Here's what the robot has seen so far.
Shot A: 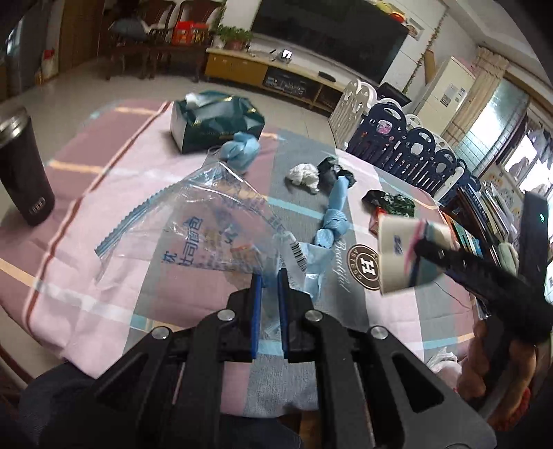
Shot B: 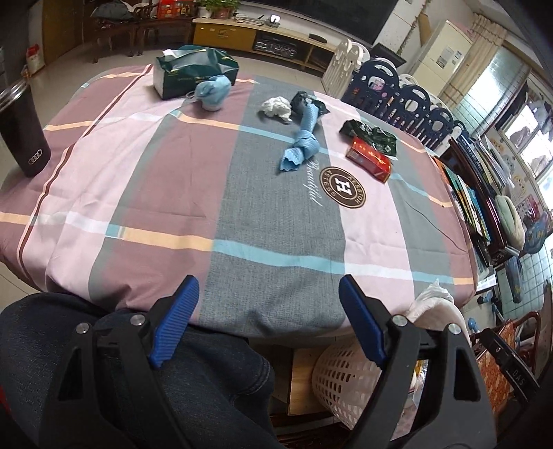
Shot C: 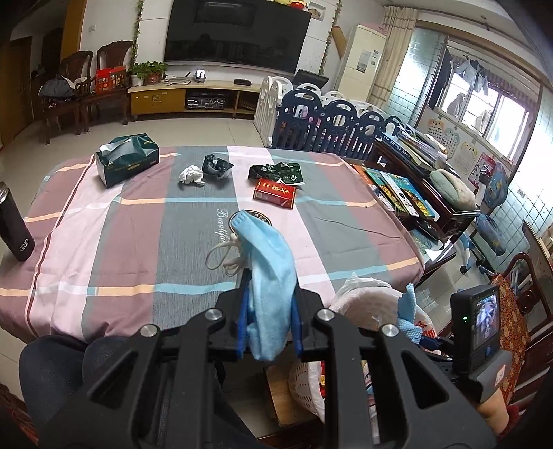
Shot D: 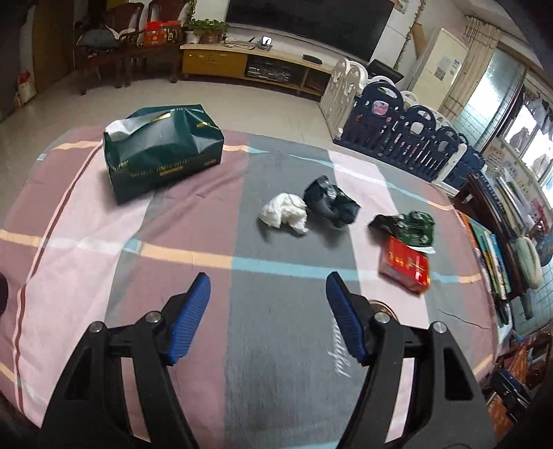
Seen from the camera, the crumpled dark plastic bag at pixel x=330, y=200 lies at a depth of 25.2 centimeters.
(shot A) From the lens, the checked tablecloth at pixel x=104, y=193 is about 22.9 centimeters away.
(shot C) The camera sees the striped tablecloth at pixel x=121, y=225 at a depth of 33.1 centimeters.
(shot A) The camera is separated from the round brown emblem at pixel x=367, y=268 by 29.6 centimeters.
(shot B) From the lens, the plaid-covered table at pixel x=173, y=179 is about 23.3 centimeters away.
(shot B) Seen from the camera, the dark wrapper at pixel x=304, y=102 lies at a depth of 34.1 centimeters.
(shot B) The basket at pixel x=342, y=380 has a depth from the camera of 24.7 centimeters.
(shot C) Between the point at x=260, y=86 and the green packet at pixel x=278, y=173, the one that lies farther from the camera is the point at x=260, y=86.
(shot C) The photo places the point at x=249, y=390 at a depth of 52.5 centimeters.
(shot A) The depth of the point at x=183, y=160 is 31.3 centimeters.
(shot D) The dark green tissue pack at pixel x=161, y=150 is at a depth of 21.6 centimeters.
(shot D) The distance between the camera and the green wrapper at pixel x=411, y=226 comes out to 28.4 centimeters.
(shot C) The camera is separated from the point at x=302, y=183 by 51.6 centimeters.
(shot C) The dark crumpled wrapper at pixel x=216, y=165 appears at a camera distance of 46.1 centimeters.
